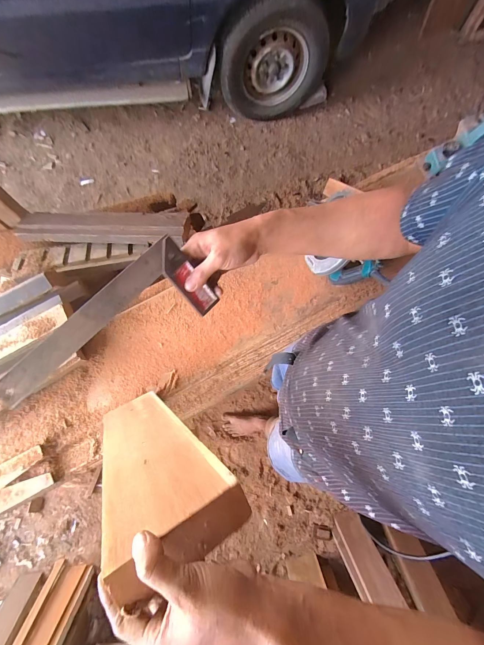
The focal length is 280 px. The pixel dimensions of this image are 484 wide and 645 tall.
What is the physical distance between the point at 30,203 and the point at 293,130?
173.1cm

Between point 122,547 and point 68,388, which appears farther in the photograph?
point 68,388

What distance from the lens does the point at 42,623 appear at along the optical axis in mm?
973

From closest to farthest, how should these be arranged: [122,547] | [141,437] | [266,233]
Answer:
[122,547]
[266,233]
[141,437]

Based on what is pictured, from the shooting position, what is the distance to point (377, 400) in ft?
0.908

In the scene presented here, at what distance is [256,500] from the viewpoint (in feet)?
4.099

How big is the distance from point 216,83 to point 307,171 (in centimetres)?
72.6

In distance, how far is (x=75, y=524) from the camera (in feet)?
3.905

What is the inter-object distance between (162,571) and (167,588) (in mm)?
12

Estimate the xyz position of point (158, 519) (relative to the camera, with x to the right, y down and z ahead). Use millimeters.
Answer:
(-81, 192, 248)

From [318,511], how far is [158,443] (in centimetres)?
118.8

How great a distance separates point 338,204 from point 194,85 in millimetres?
1809

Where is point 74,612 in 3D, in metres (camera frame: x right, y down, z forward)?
(-0.708, 1.224, 1.024)

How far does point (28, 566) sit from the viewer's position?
1.121 m

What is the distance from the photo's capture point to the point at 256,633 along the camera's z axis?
0.190 m

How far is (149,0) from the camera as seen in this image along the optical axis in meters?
1.233

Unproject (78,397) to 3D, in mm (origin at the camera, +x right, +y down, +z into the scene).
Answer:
(-483, 227, 783)

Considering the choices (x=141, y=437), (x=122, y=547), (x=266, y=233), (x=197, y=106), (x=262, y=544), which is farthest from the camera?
(x=197, y=106)

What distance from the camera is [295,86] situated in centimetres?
183.9

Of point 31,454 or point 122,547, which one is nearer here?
point 122,547

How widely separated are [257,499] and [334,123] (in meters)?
2.246

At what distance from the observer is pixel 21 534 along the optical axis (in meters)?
1.157

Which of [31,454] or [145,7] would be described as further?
[145,7]
